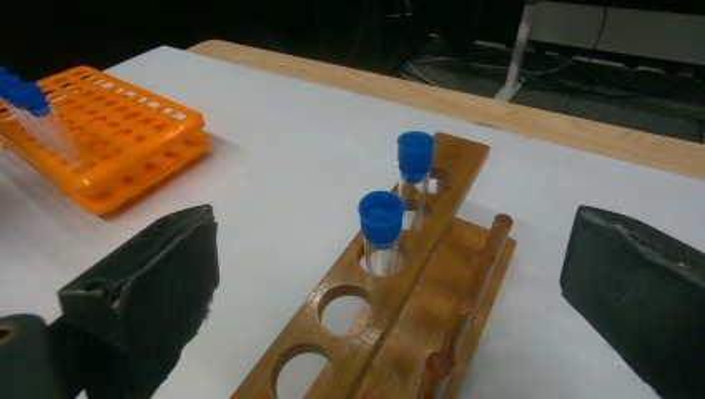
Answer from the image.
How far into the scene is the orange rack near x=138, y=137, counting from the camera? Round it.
0.32m
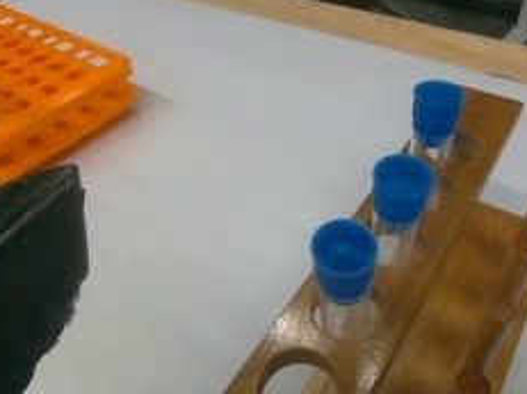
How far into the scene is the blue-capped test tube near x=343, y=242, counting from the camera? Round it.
0.12m
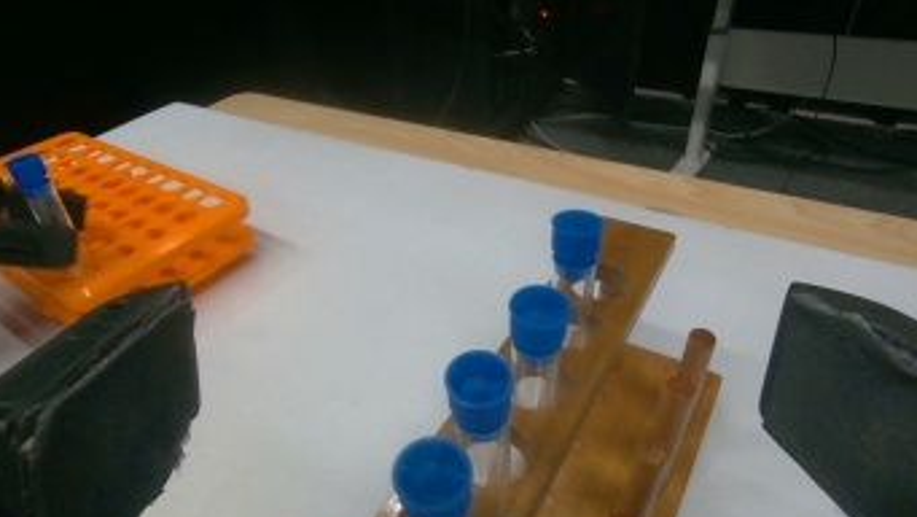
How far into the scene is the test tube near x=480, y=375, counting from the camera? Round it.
0.14m
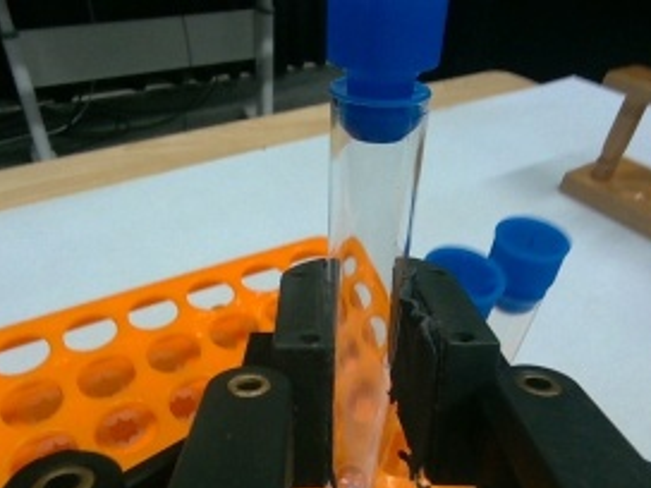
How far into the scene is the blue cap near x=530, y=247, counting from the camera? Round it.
0.11m
